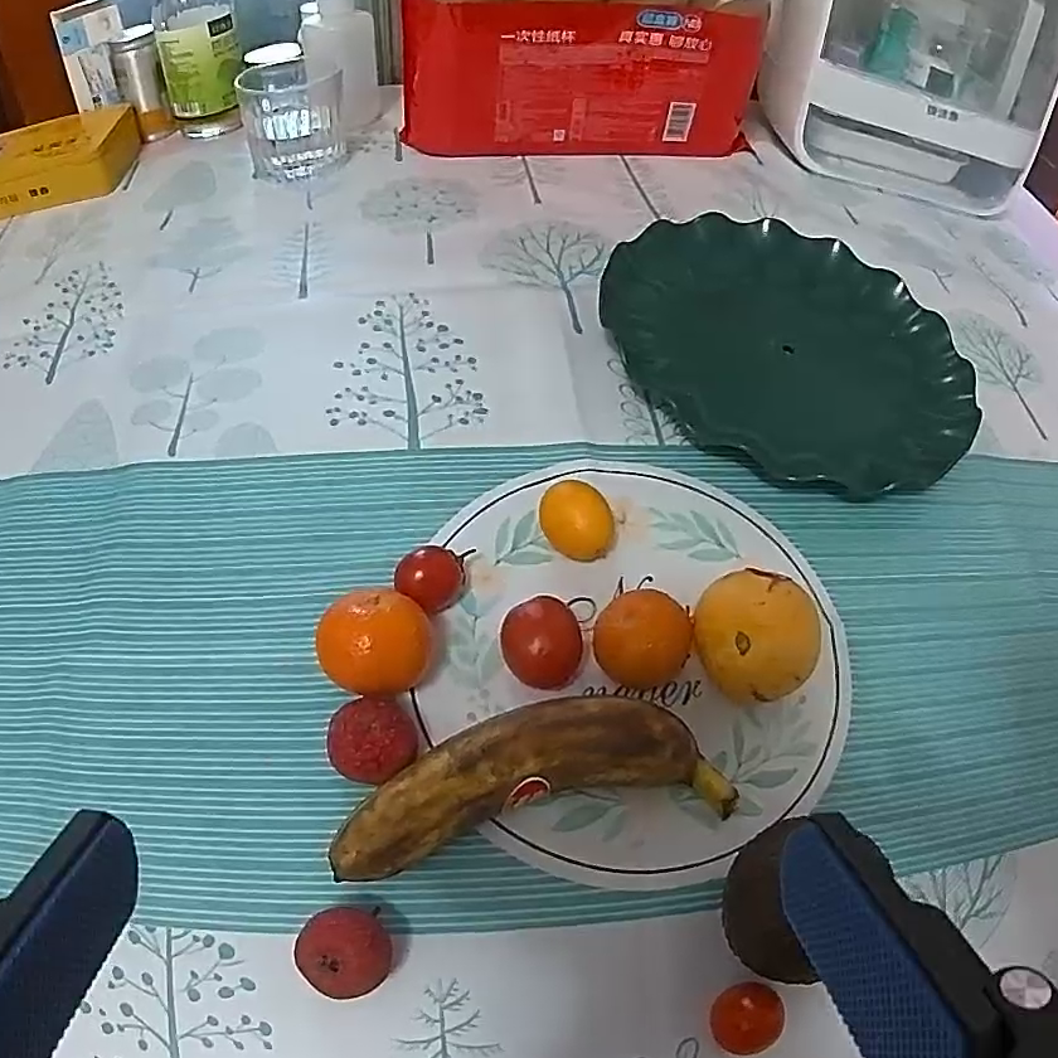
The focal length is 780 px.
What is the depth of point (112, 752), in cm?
30.3
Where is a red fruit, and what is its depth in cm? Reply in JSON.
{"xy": [339, 949], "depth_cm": 23.8}
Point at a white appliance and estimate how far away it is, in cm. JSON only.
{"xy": [920, 44], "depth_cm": 42.5}
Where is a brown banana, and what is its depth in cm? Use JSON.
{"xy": [534, 750], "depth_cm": 26.9}
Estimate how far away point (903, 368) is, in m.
0.41
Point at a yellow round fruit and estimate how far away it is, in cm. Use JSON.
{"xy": [758, 630], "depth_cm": 27.7}
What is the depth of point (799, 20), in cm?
45.4
